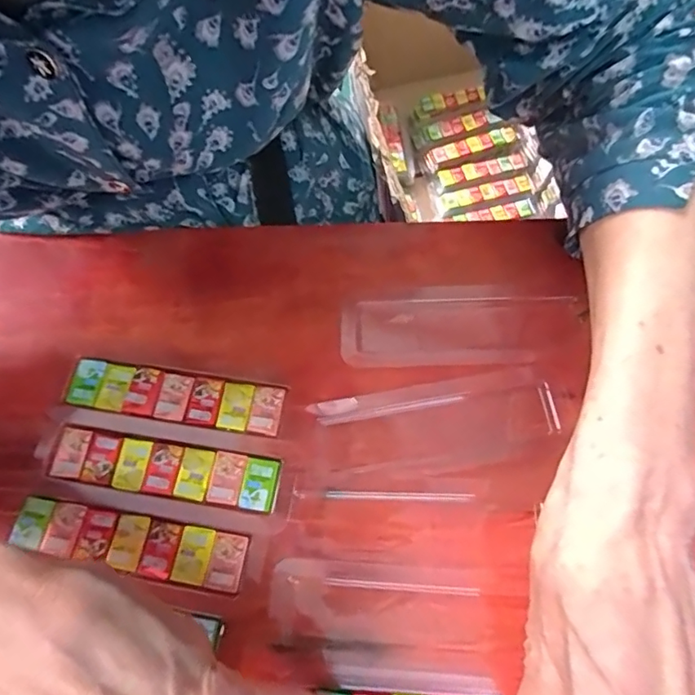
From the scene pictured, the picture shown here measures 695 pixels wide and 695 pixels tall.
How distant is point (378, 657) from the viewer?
235 millimetres

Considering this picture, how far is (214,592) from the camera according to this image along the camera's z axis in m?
0.243

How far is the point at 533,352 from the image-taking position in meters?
0.278

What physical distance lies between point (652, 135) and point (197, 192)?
240mm

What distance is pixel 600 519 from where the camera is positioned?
0.164 meters

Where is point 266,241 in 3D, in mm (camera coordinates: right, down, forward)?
(-50, -65, 320)

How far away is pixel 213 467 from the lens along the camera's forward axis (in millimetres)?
265

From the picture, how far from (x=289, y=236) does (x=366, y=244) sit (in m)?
0.048

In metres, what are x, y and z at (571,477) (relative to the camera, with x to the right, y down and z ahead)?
(0.077, 0.045, 0.173)

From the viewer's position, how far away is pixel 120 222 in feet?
1.077

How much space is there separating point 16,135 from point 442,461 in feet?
0.830

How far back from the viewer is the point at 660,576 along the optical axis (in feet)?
0.514

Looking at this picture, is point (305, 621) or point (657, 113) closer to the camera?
point (657, 113)

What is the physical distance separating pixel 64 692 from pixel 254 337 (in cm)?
17.8

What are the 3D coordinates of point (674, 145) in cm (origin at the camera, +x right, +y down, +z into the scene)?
(13.0, -8.0, 20.1)

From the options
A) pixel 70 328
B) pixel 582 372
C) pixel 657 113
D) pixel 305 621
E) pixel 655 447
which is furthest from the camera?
pixel 70 328

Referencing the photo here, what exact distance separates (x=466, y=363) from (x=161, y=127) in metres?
0.194

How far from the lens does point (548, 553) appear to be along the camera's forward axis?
0.170 meters

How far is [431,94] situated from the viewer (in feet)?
2.522

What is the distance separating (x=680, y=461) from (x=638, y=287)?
0.065m

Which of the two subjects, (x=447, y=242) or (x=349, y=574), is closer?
(x=349, y=574)

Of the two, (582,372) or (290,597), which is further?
(582,372)

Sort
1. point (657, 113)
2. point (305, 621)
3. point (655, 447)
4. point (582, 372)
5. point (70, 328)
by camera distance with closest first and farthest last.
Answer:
point (655, 447)
point (657, 113)
point (305, 621)
point (582, 372)
point (70, 328)
